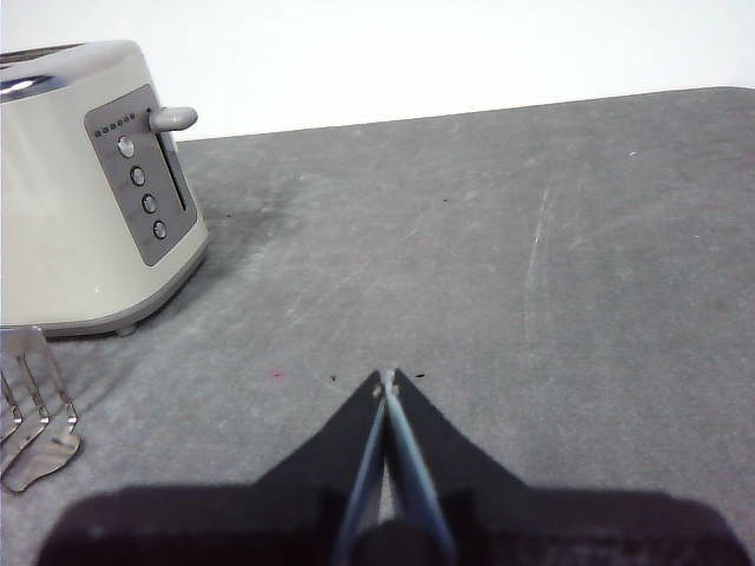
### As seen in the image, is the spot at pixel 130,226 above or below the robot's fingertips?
above

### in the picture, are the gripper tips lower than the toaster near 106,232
yes

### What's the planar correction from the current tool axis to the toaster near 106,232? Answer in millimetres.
left: 183, then down: 25

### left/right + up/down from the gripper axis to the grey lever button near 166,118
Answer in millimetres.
left: 154, then up: 43

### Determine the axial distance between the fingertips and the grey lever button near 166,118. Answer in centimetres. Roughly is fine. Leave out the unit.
29

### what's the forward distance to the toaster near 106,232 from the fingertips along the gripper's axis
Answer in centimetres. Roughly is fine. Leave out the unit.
23

